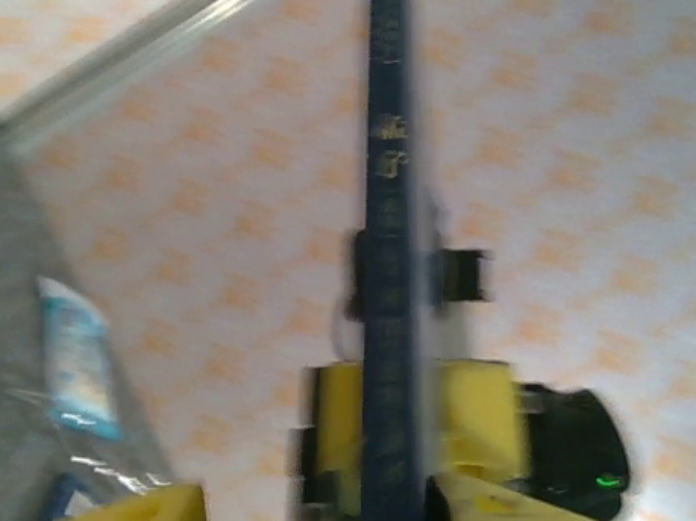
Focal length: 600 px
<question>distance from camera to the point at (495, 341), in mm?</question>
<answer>737</answer>
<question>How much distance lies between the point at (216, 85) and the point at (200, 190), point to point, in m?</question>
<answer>0.137</answer>
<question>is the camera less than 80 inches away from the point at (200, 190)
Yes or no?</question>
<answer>yes</answer>
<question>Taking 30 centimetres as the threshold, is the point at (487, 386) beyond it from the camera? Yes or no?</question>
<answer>no</answer>
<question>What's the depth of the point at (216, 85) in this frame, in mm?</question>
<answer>773</answer>
